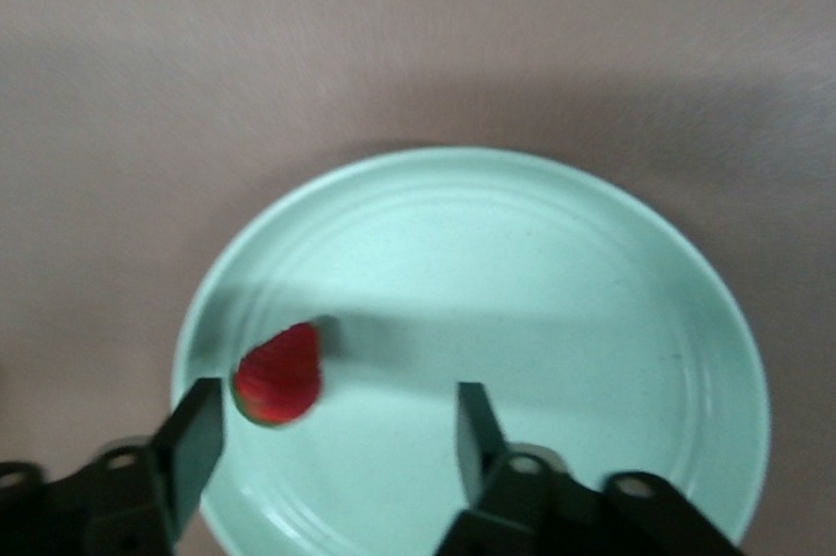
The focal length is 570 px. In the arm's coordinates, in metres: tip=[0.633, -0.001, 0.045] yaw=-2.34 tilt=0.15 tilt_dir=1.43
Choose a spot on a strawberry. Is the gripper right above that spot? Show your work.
Strawberry: at (277, 377)
Where the gripper would land: (363, 353)
Gap right in the picture ≈ -0.024 m
Gap up in the picture ≈ 0.006 m, ignoring height (the point only appears below the landing spot because of the viewpoint)
Picture right, in the arm's axes = (cos(yaw), sin(yaw)) = (cos(-2.34), sin(-2.34)) = (-0.696, -0.718)
Picture up, in the arm's axes = (-sin(yaw), cos(yaw)) = (0.718, -0.696)
Move = gap right × picture right + gap up × picture up = -0.024 × (-0.696, -0.718) + 0.006 × (0.718, -0.696) = (0.021, 0.013) m
New position = tip + move = (0.633, -0.001) + (0.021, 0.013) = (0.654, 0.012) m
Distance to move = √(0.021² + 0.013²) = 0.025 m
Lined up (within 0.02 m)? 0.025 ≥ 0.02, so no
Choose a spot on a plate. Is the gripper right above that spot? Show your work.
Plate: at (507, 271)
Where the gripper would land: (363, 353)
Gap right in the picture ≈ 0.052 m
Gap up in the picture ≈ 0.034 m
Picture right, in the arm's axes = (cos(yaw), sin(yaw)) = (cos(-2.34), sin(-2.34)) = (-0.696, -0.718)
Picture up, in the arm's axes = (-sin(yaw), cos(yaw)) = (0.718, -0.696)
Move = gap right × picture right + gap up × picture up = 0.052 × (-0.696, -0.718) + 0.034 × (0.718, -0.696) = (-0.012, -0.061) m
New position = tip + move = (0.633, -0.001) + (-0.012, -0.061) = (0.621, -0.062) m
Distance to move = √((-0.012)² + (-0.061)²) = 0.062 m
Lined up (within 0.02 m)? 0.062 ≥ 0.02, so no
